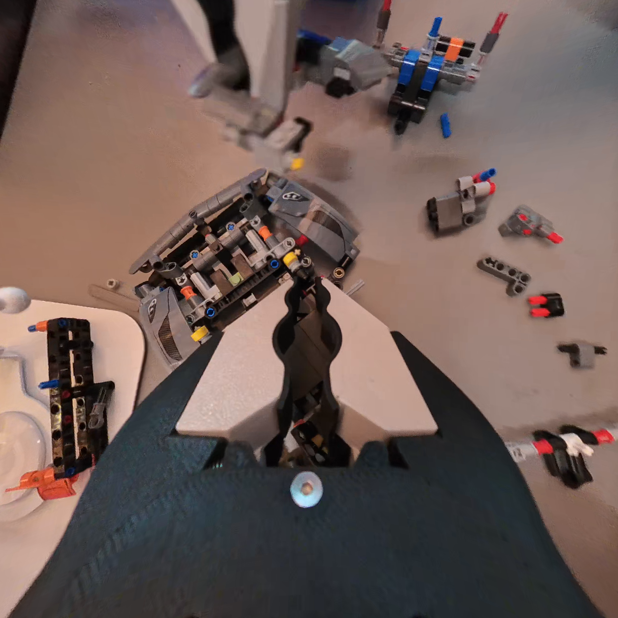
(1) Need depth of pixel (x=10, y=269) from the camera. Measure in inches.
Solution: 8.5 inches.
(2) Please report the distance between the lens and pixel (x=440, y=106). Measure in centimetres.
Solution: 19.3 centimetres.
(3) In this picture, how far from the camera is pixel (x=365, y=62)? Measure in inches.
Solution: 4.5 inches.
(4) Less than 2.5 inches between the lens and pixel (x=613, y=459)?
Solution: No.
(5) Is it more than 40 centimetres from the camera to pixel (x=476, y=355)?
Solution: No.
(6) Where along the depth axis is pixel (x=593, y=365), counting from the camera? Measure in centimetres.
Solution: 15.6 centimetres.
